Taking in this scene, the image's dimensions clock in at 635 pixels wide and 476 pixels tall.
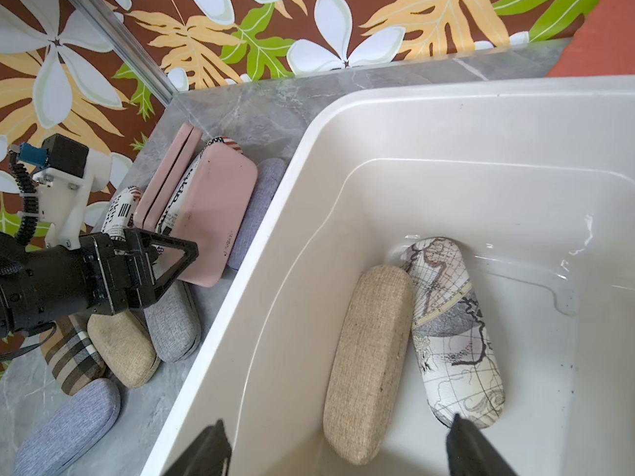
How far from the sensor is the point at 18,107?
605 millimetres

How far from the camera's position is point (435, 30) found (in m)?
0.497

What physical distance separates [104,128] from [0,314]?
1.977 feet

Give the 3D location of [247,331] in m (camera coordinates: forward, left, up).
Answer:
(0.210, 0.044, -0.056)

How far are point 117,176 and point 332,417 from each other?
71.8 cm

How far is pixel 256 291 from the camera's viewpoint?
21.2 centimetres

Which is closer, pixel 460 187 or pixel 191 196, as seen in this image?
pixel 460 187

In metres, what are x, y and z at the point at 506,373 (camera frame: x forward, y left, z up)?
(0.269, -0.161, -0.107)

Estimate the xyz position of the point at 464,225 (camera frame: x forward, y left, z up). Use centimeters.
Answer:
(29.7, -13.4, 1.0)

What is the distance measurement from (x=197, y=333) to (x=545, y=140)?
39.6cm

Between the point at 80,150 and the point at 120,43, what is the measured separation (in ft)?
1.845

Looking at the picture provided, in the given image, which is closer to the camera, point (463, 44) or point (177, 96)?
point (463, 44)

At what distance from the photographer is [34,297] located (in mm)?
255

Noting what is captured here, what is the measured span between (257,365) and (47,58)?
728 mm

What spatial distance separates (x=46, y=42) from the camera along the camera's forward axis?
63.3cm

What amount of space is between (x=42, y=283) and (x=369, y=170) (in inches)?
10.71

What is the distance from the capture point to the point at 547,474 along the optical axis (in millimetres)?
229

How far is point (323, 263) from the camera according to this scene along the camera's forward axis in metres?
0.268

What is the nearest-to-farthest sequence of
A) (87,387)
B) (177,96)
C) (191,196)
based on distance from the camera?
1. (191,196)
2. (87,387)
3. (177,96)

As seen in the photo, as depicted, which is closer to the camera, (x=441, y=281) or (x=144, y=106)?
(x=441, y=281)

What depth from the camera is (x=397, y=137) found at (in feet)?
0.826

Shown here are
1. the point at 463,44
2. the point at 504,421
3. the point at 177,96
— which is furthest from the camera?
the point at 177,96

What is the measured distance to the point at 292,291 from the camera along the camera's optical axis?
0.789 ft
